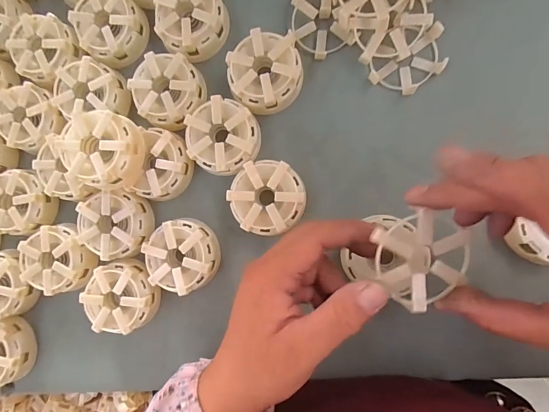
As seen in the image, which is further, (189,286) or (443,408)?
(189,286)

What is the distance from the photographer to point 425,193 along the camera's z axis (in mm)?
202

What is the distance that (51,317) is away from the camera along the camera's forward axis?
1.056 ft

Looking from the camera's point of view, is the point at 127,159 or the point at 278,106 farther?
the point at 278,106

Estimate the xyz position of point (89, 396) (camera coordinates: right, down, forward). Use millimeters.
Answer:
(-383, 393, 655)

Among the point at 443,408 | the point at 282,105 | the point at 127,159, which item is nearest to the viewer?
the point at 443,408

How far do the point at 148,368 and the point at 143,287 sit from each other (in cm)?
9.0

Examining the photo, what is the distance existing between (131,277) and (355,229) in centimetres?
19.6

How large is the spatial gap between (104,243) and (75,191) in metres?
0.057

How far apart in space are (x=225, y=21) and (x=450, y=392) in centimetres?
34.7

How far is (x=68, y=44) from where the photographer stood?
29.9 centimetres

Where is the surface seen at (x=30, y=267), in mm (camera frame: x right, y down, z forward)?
(-236, 59, 300)

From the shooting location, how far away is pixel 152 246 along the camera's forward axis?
0.953 feet

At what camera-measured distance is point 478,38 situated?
13.57 inches

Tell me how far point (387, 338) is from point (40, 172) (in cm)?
35.5

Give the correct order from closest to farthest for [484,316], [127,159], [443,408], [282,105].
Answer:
[484,316] < [443,408] < [127,159] < [282,105]

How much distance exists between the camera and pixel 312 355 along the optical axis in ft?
0.629

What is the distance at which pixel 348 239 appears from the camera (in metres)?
0.226

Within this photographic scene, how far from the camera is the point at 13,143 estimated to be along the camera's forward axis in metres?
0.296

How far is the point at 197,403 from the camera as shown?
0.716ft

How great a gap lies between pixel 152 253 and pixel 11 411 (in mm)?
678

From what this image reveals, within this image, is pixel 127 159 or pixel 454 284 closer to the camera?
pixel 454 284

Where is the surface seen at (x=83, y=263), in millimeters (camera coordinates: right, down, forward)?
(-183, 55, 303)
